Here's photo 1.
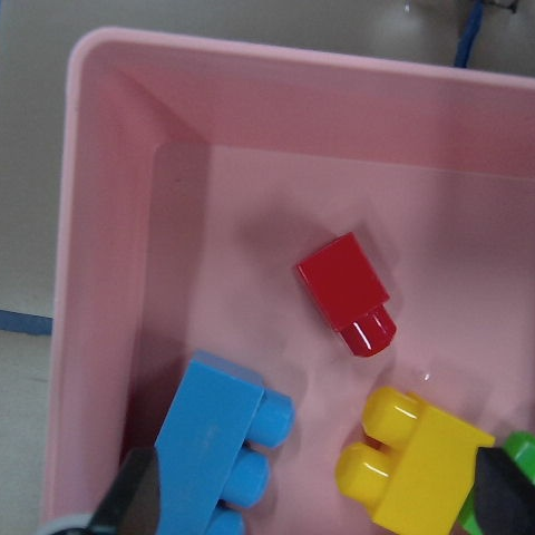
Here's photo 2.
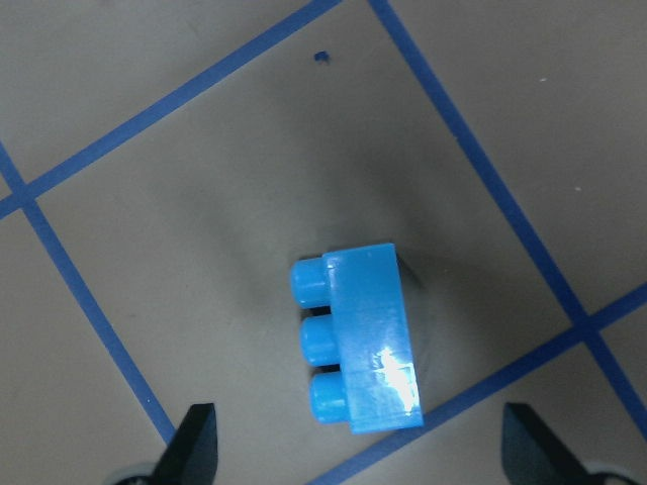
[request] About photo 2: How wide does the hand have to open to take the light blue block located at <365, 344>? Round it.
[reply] Looks like 6 centimetres.
